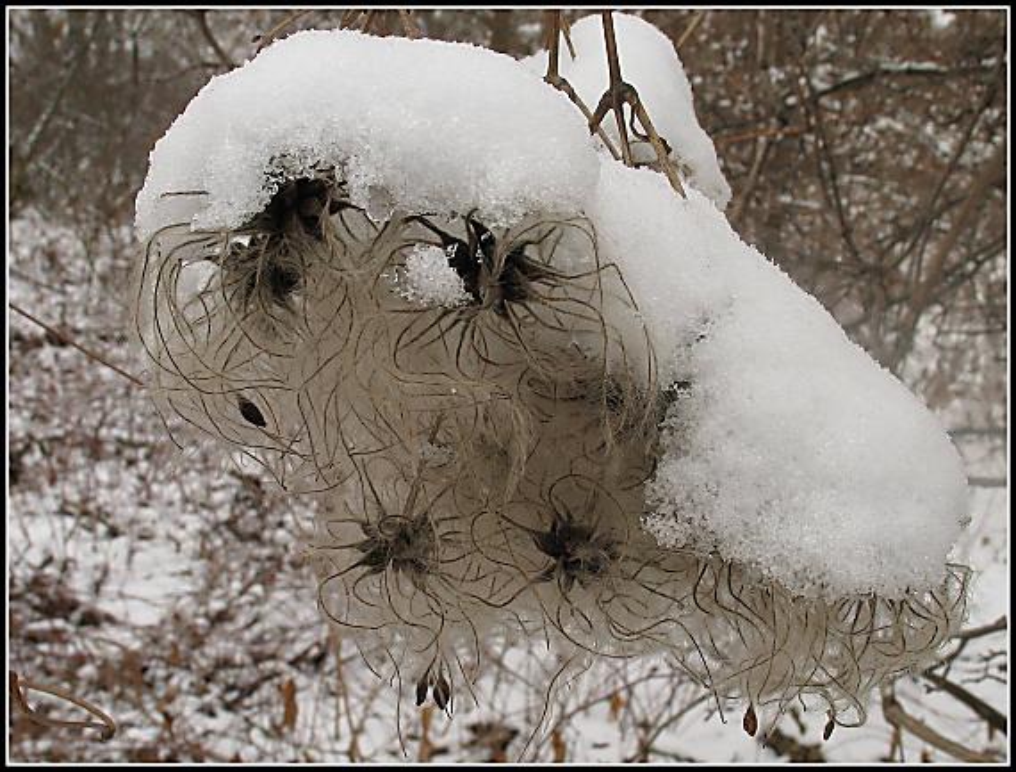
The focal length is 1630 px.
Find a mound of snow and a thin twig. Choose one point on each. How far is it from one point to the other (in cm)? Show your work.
Mound of snow: pixel (371, 134), depth ≈ 19.4 cm
Thin twig: pixel (637, 111), depth ≈ 24.1 cm
Offset in the image plane ≈ 3.7 cm
Depth offset = 24.1 - 19.4 = 4.7 cm
Total distance = √(offset in the image plane² + depth offset²) = √(3.7² + 4.7²) = 6.0 cm
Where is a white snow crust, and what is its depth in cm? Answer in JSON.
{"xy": [692, 286], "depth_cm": 21.1}
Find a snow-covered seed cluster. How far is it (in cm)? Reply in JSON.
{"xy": [514, 412], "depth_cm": 20.6}
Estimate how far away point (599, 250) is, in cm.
20.1
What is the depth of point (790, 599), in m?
0.213
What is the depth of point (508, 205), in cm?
19.4
